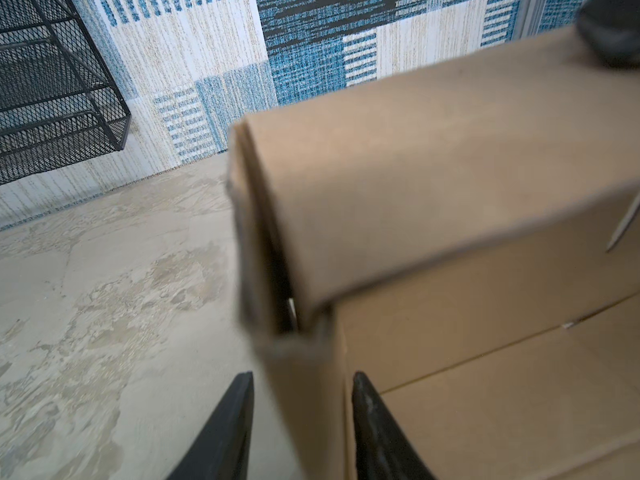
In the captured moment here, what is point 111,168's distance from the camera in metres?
0.41

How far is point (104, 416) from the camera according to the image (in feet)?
0.53

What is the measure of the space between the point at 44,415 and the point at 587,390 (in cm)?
31.3

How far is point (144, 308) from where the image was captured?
22.2 cm

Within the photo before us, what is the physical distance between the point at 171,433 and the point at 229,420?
4.61 inches

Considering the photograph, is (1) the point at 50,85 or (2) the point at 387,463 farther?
(1) the point at 50,85

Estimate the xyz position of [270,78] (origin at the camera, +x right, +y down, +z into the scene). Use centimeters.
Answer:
(-8.5, -25.8, 45.1)

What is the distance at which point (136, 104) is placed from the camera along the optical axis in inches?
15.13

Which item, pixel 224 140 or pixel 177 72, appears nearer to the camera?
pixel 177 72

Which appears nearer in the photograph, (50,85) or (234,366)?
(234,366)

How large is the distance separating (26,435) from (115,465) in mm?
75

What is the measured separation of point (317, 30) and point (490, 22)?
15.20 inches

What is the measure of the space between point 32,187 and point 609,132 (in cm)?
58.7

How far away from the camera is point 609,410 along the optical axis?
0.448 ft

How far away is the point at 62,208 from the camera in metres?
0.39

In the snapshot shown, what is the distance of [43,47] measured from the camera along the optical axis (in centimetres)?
30.5

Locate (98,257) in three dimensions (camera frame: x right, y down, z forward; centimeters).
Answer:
(-24.4, 1.8, 28.2)

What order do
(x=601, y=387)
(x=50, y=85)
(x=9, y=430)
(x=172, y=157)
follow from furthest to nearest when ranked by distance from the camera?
(x=172, y=157) → (x=50, y=85) → (x=9, y=430) → (x=601, y=387)

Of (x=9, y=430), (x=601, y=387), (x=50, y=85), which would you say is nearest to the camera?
(x=601, y=387)

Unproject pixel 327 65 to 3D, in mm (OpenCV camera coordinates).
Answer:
(12, -293, 480)

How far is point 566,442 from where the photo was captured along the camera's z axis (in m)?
0.13

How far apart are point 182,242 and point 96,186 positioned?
10.51 inches

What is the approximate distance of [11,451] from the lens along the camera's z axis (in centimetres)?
15.4
